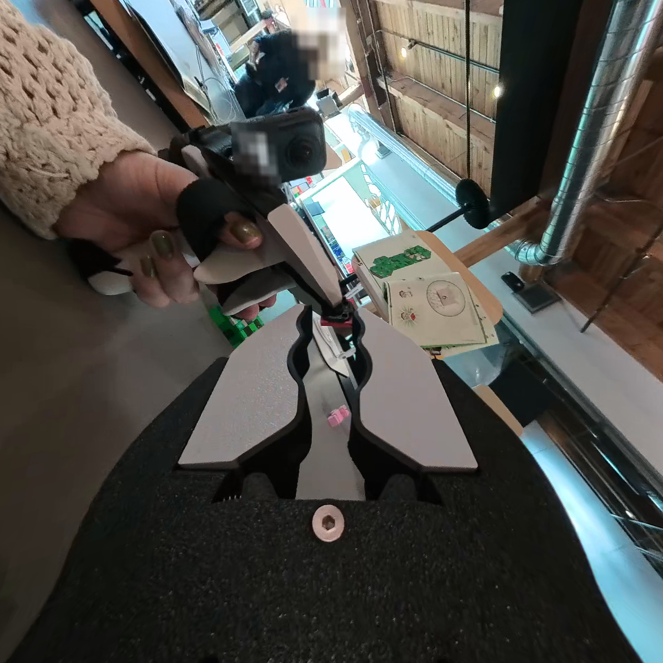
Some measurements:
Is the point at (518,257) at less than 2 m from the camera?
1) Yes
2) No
2
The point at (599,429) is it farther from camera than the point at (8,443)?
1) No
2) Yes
2
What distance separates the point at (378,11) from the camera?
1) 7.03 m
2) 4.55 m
2
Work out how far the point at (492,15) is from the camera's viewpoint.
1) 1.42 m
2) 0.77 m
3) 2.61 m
3
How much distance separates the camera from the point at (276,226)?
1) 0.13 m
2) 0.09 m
1
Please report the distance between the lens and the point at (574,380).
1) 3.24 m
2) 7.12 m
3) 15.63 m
1
